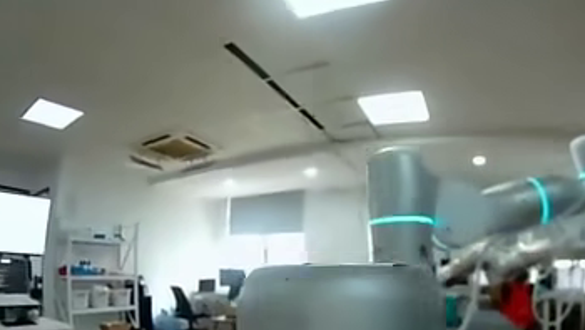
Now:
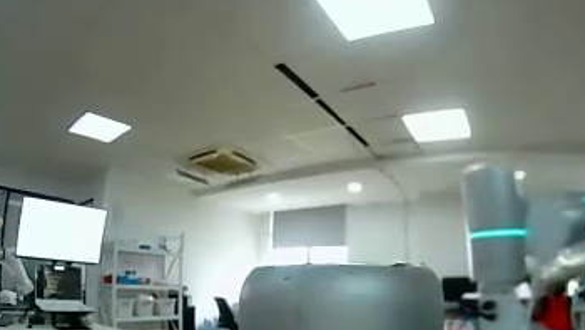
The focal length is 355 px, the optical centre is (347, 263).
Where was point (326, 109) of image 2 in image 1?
[279, 91]
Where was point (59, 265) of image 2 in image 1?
[5, 258]
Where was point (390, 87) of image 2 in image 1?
[345, 68]
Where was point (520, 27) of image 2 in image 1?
[482, 6]
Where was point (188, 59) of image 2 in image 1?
[137, 41]
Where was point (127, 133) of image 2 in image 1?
[80, 119]
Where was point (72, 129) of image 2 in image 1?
[25, 117]
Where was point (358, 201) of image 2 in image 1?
[315, 187]
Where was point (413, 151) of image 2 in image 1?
[370, 135]
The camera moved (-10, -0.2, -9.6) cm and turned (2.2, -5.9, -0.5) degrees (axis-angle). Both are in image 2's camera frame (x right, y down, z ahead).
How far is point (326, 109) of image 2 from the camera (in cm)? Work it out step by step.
In image 1: (279, 91)
Lens distortion: too large to triangulate
Depth ≈ 305.3 cm
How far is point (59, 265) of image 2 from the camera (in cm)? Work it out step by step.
In image 1: (5, 258)
Lens distortion: too large to triangulate
Depth ≈ 166.3 cm
